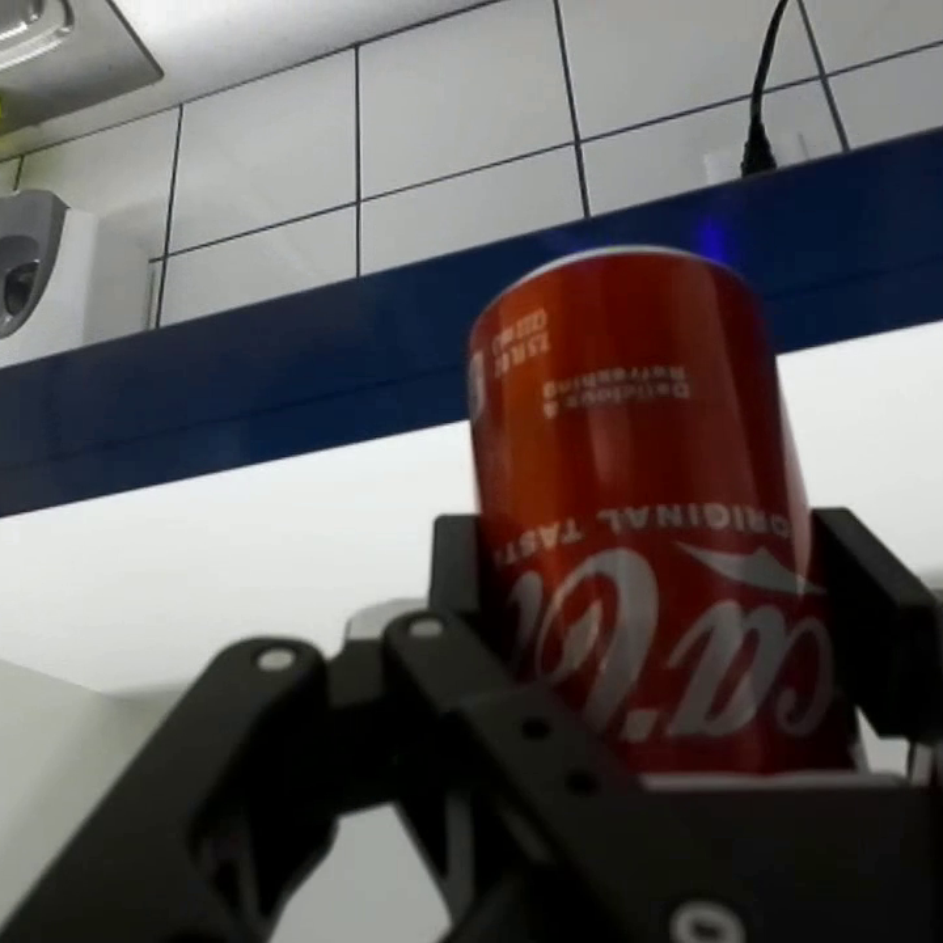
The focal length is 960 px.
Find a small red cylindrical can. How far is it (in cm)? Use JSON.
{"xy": [643, 502], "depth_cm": 13.8}
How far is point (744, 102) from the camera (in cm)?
75.6
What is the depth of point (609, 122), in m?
0.790
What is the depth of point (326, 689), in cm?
11.8
